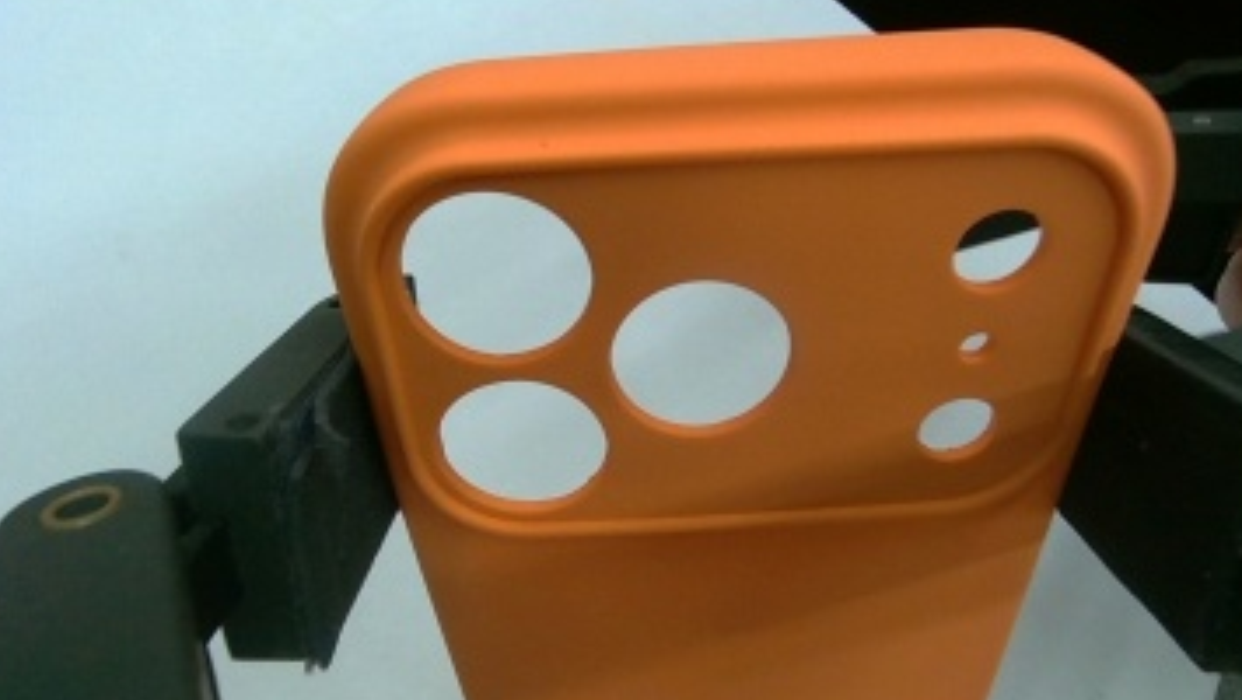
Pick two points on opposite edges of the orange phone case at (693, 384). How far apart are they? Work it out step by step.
Physical span ≈ 7.6 cm
Edge pixels: (372, 391), (1099, 376)
Span in the image = √((1099 - 372)² + (391 - 376)²) = 727 px
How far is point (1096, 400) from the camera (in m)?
0.082
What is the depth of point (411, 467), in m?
0.084
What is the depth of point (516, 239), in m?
0.293
